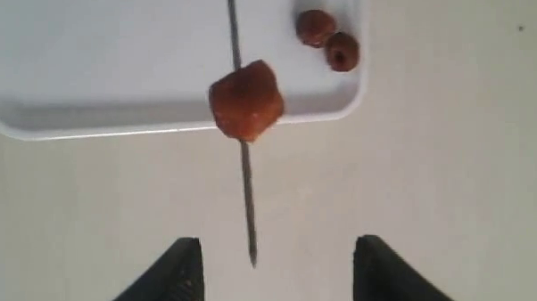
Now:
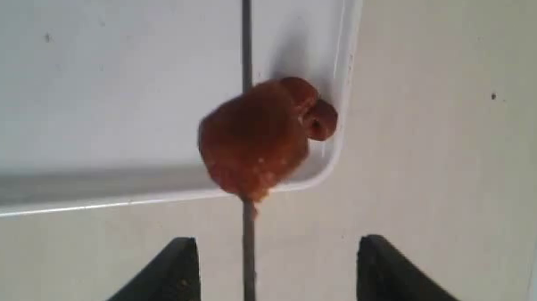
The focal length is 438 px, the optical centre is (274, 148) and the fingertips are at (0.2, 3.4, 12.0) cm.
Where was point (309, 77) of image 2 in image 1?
[329, 8]
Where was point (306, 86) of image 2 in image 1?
[325, 19]
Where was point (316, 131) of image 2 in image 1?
[339, 62]
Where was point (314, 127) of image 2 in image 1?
[337, 59]
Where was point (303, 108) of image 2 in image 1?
[323, 36]
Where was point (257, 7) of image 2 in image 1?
out of view
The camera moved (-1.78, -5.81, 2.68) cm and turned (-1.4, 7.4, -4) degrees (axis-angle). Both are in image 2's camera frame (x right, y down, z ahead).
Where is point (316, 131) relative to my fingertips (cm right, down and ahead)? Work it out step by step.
Same point in image 1: (339, 62)
Lens distortion: small
Without the rotation = (339, 62) rotated by (1.4, -7.4, 4) degrees = (288, 55)
Parallax in y = 55 - 131 = -76 px
Pixels from centre = 55 - 148 = -93 px
Depth = (focal length * move down - pixels from centre * move ahead) / parallax = (438 * (-5.81) - (-93) * 2.68) / (-76) = (-2544.78 - (-249.24)) / (-76) = -2295.54 / (-76) = 30.2 cm
Right of the camera = (x - centre x) * depth / focal length = (316 - 274) * 30.2 / 438 = 2.9 cm
Down from the camera = (y - centre y) * depth / focal length = (131 - 148) * 30.2 / 438 = -1.2 cm
Offset = (right, down, depth) - fingertips = (2.9, -1.2, 30.2) - (0.2, 3.4, 12.0) = (2.7, -4.6, 18.2) cm
Between the fingers? no
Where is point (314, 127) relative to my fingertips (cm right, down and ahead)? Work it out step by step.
Same point in image 1: (337, 59)
Lens distortion: small
Without the rotation = (337, 59) rotated by (1.4, -7.4, 4) degrees = (287, 51)
Parallax in y = 51 - 127 = -76 px
Pixels from centre = 51 - 148 = -97 px
Depth = (focal length * move down - pixels from centre * move ahead) / parallax = (438 * (-5.81) - (-97) * 2.68) / (-76) = (-2544.78 - (-259.96)) / (-76) = -2284.82 / (-76) = 30.1 cm
Right of the camera = (x - centre x) * depth / focal length = (314 - 274) * 30.1 / 438 = 2.7 cm
Down from the camera = (y - centre y) * depth / focal length = (127 - 148) * 30.1 / 438 = -1.4 cm
Offset = (right, down, depth) - fingertips = (2.7, -1.4, 30.1) - (0.2, 3.4, 12.0) = (2.5, -4.8, 18.1) cm
Between the fingers? no
